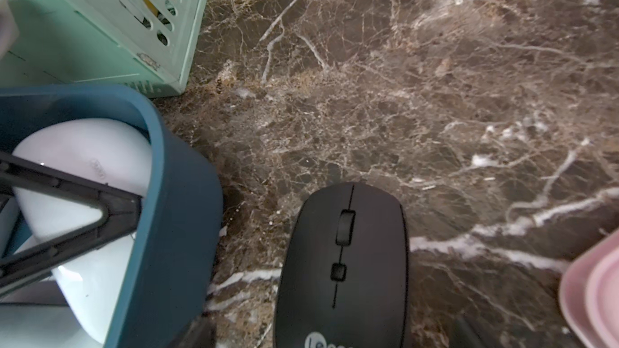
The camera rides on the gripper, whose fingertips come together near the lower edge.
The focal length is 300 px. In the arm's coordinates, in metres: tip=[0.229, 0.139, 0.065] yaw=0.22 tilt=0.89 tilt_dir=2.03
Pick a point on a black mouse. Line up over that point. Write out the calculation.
Black mouse: pixel (340, 320)
Spot straight below the gripper: (346, 329)
Error right in the picture ~ -0.002 m
Error up in the picture ~ 0.003 m
Picture right, in the arm's axes = (cos(yaw), sin(yaw)) = (cos(0.22), sin(0.22)) = (0.976, 0.218)
Picture up, in the arm's axes = (-sin(yaw), cos(yaw)) = (-0.218, 0.976)
Move = error right * picture right + error up * picture up = -0.002 * (0.976, 0.218) + 0.003 * (-0.218, 0.976) = (-0.003, 0.002) m
New position = tip + move = (0.229, 0.139) + (-0.003, 0.002) = (0.226, 0.141) m
Distance to move = sqrt((-0.003)**2 + 0.002**2) = 0.004 m
Lined up before moving (within 0.02 m)? 0.004 < 0.02, so yes
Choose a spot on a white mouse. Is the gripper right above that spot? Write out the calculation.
White mouse: pixel (95, 148)
Spot straight below the gripper: (346, 329)
Error right in the picture ~ -0.111 m
Error up in the picture ~ 0.069 m
Picture right, in the arm's axes = (cos(yaw), sin(yaw)) = (cos(0.22), sin(0.22)) = (0.976, 0.218)
Picture up, in the arm's axes = (-sin(yaw), cos(yaw)) = (-0.218, 0.976)
Move = error right * picture right + error up * picture up = -0.111 * (0.976, 0.218) + 0.069 * (-0.218, 0.976) = (-0.123, 0.043) m
New position = tip + move = (0.229, 0.139) + (-0.123, 0.043) = (0.106, 0.182) m
Distance to move = sqrt((-0.123)**2 + 0.043**2) = 0.130 m
Lined up (within 0.02 m)? 0.130 >= 0.02, so no
